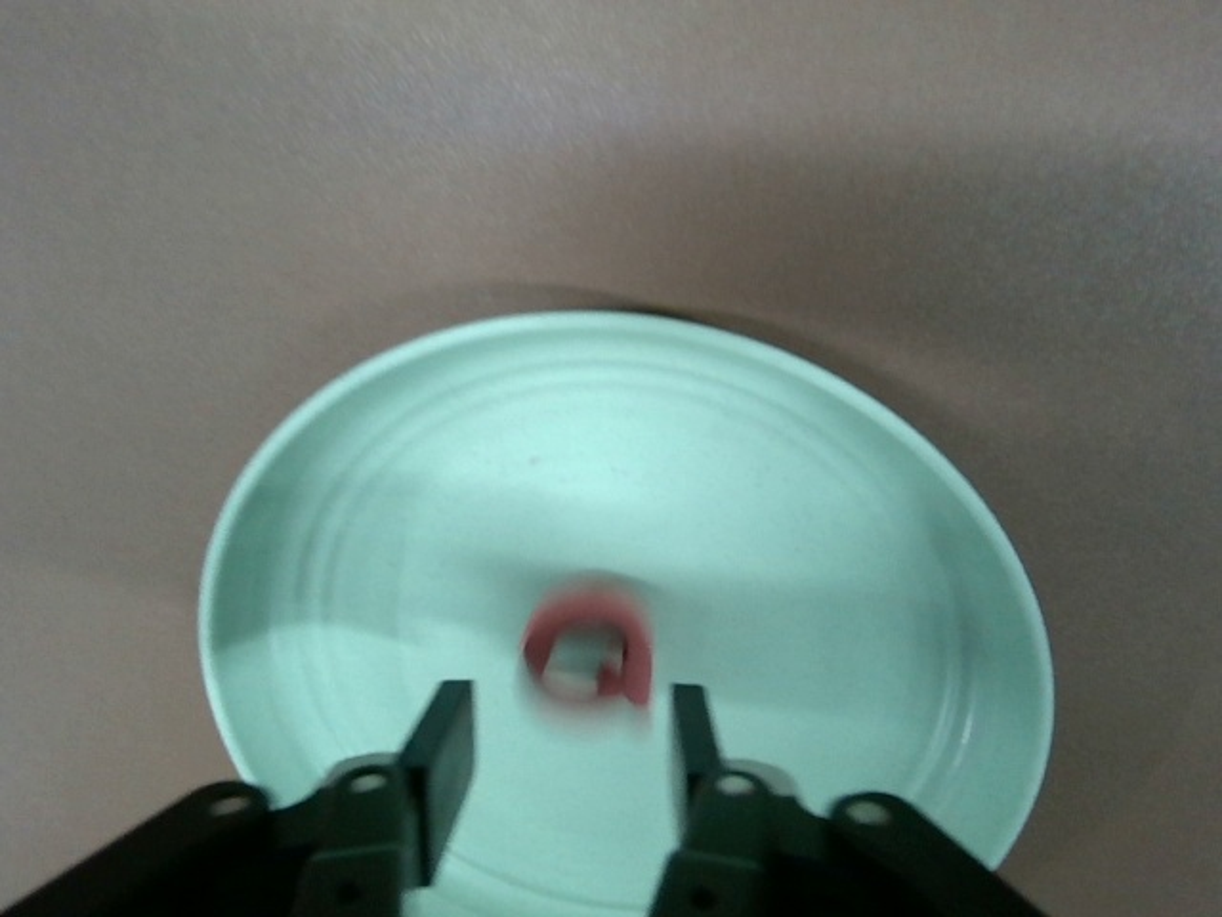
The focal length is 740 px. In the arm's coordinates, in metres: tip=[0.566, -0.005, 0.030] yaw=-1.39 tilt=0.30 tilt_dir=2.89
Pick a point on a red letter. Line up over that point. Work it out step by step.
Red letter: pixel (594, 648)
Spot straight below the gripper: (595, 649)
Error right in the picture ≈ 0.005 m
Error up in the picture ≈ 0.019 m
Picture right, in the arm's axes = (cos(yaw), sin(yaw)) = (cos(-1.39), sin(-1.39)) = (0.180, -0.984)
Picture up, in the arm's axes = (-sin(yaw), cos(yaw)) = (0.984, 0.180)
Move = error right · picture right + error up · picture up = 0.005 · (0.180, -0.984) + 0.019 · (0.984, 0.180) = (0.020, -0.002) m
Target = tip + move = (0.566, -0.005) + (0.020, -0.002) = (0.586, -0.007) m
Length of the move = √(0.020² + (-0.002)²) = 0.02010 m
Already lined up (within 0.02 m)? 0.02010 ≥ 0.02, so no
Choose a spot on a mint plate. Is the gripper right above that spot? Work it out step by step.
Mint plate: pixel (802, 440)
Spot straight below the gripper: (595, 649)
Error right in the picture ≈ 0.048 m
Error up in the picture ≈ 0.064 m
Picture right, in the arm's axes = (cos(yaw), sin(yaw)) = (cos(-1.39), sin(-1.39)) = (0.180, -0.984)
Picture up, in the arm's axes = (-sin(yaw), cos(yaw)) = (0.984, 0.180)
Move = error right · picture right + error up · picture up = 0.048 · (0.180, -0.984) + 0.064 · (0.984, 0.180) = (0.072, -0.036) m
Target = tip + move = (0.566, -0.005) + (0.072, -0.036) = (0.638, -0.041) m
Length of the move = √(0.072² + (-0.036)²) = 0.080 m
Lined up (within 0.02 m)? 0.080 ≥ 0.02, so no
